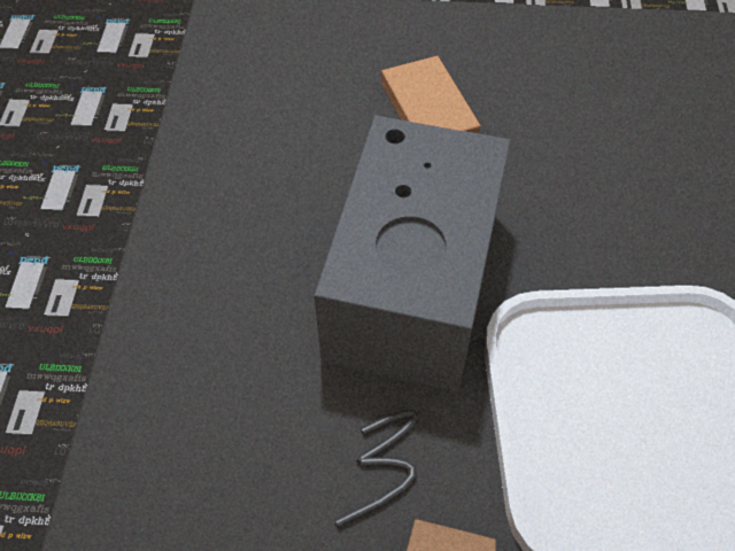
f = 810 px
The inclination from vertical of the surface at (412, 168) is 90°.
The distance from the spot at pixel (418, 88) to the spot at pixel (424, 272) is 8.4 inches.
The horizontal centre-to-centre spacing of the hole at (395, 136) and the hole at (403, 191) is 1.7 inches.
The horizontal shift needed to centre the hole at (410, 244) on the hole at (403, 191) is 1.5 inches.
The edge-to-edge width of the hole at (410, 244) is 1.5 inches.
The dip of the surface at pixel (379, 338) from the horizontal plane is 90°.
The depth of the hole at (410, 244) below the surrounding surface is 0.2 inches.
